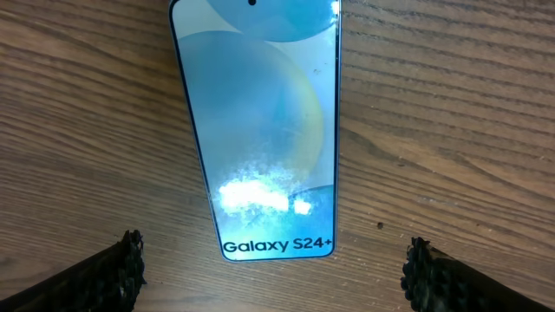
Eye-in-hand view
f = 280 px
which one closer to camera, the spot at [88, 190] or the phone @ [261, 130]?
phone @ [261, 130]
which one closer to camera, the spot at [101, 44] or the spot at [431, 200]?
spot at [101, 44]
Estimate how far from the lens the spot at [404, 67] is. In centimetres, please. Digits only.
14.1
